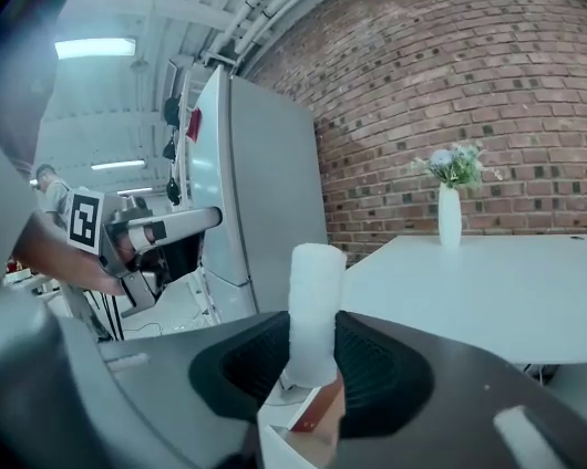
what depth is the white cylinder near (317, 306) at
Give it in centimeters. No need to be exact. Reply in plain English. From where the picture was taken, the white cylinder near (317, 306) is about 10 centimeters away.
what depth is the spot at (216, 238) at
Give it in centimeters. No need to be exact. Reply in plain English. From where the picture was taken, the spot at (216, 238) is about 62 centimeters away.
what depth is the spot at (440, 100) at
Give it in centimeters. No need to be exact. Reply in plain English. From where the picture was taken, the spot at (440, 100) is about 40 centimeters away.
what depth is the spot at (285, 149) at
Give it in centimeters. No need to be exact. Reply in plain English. From where the picture was taken, the spot at (285, 149) is about 70 centimeters away.
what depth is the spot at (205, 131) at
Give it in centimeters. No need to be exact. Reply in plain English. From where the picture was taken, the spot at (205, 131) is about 57 centimeters away.
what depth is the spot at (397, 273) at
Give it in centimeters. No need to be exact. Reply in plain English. From where the picture was taken, the spot at (397, 273) is about 33 centimeters away.
